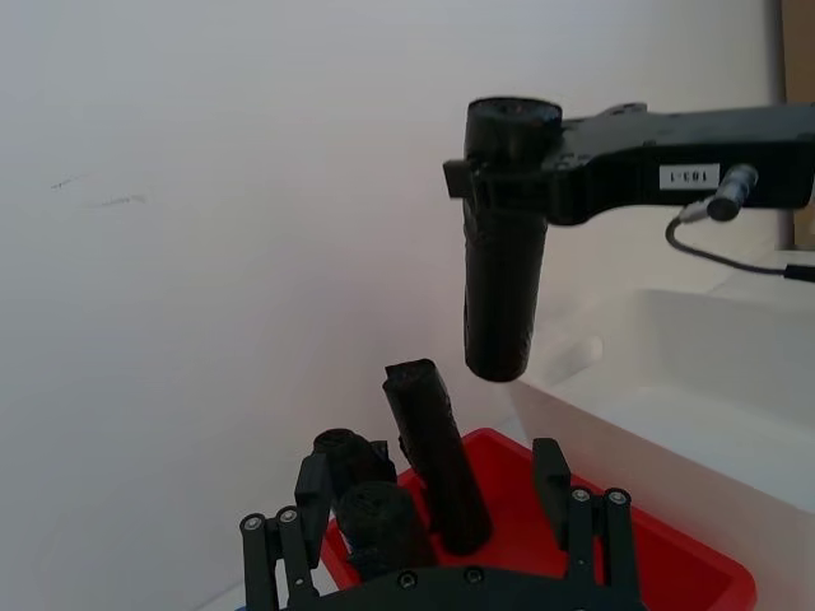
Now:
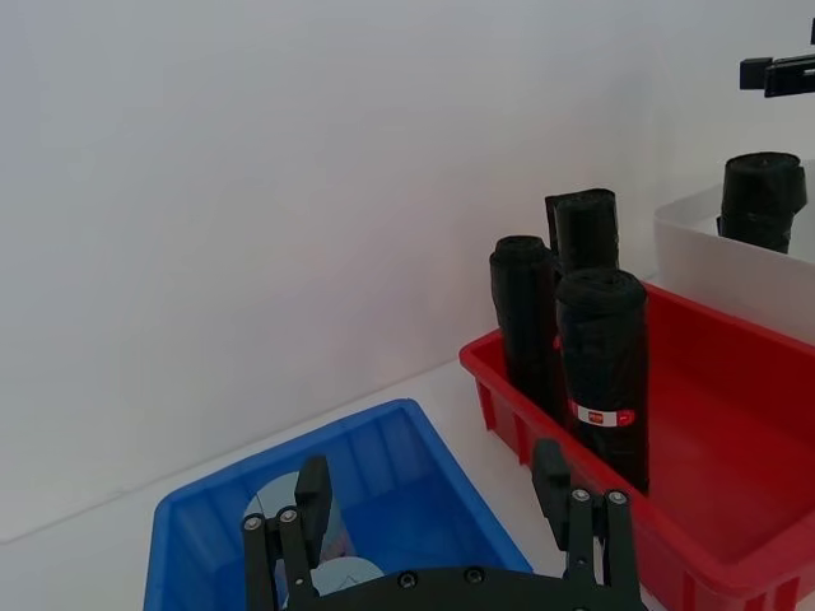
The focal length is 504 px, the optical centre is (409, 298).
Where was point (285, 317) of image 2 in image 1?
[146, 521]
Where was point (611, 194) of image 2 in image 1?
[432, 365]
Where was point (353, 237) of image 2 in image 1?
[208, 428]
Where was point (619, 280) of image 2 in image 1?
[385, 500]
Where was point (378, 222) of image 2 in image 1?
[234, 409]
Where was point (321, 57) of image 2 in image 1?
[149, 273]
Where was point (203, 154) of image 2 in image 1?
[34, 383]
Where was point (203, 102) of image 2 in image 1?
[29, 335]
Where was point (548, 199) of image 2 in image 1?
[387, 368]
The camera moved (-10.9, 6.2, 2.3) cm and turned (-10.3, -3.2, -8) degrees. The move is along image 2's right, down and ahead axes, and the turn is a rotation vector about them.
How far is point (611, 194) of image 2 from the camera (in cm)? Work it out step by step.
Match in image 1: (432, 365)
Lens distortion: small
Without the rotation = (432, 365) rotated by (10.3, 3.2, 8) degrees = (457, 279)
Disparity in x = 457 - 611 = -154 px
Pixels from centre = 457 - 409 = 48 px
Depth = (focal length * move right - pixels from centre * move ahead) / disparity = (504 * (-10.9) - 48 * 2.3) / (-154) = (-5493.6 - 110.4) / (-154) = -5604 / (-154) = 36.4 cm
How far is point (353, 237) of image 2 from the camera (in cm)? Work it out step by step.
Match in image 1: (208, 428)
Lens distortion: small
Without the rotation = (208, 428) rotated by (10.3, 3.2, 8) degrees = (235, 308)
Disparity in x = 235 - 353 = -118 px
Pixels from centre = 235 - 409 = -174 px
Depth = (focal length * move right - pixels from centre * move ahead) / disparity = (504 * (-10.9) - (-174) * 2.3) / (-118) = (-5493.6 - (-400.2)) / (-118) = -5093.4 / (-118) = 43.2 cm
